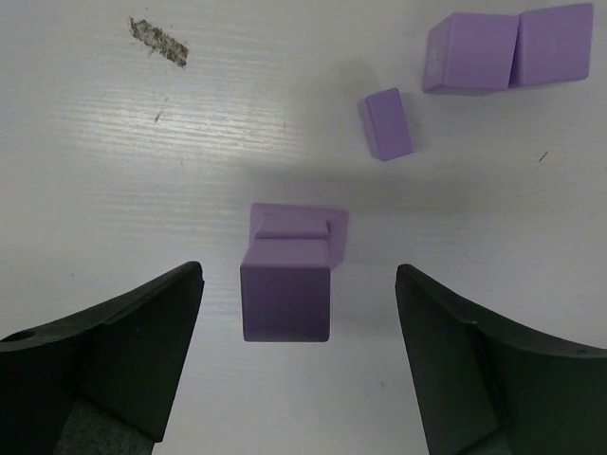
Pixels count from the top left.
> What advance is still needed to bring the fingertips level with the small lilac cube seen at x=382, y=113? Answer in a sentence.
I'd say 6.1 centimetres.
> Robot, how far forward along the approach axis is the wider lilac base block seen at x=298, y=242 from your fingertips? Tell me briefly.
Approximately 0.7 centimetres.
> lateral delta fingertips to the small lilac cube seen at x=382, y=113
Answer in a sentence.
It's 3.6 centimetres right.
